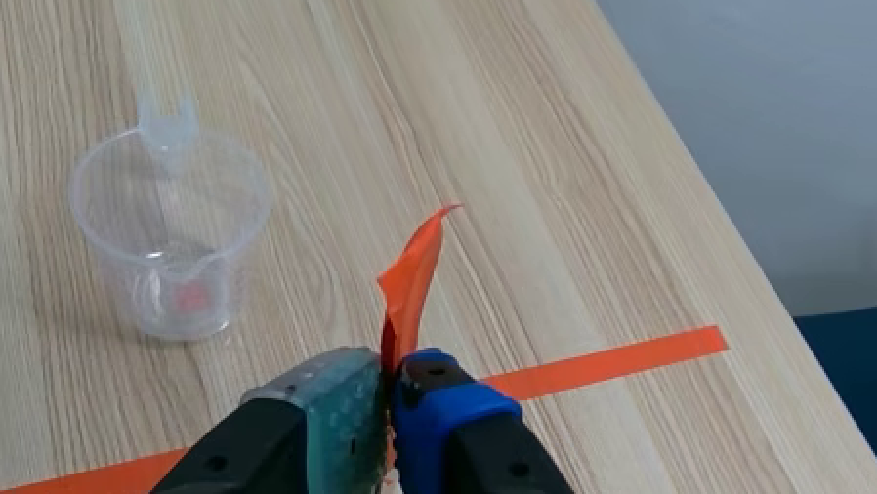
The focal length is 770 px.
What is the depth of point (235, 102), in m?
0.519
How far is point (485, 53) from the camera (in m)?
0.597
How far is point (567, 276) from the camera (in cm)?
51.3
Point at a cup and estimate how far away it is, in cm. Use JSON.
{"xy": [168, 198], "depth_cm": 47.2}
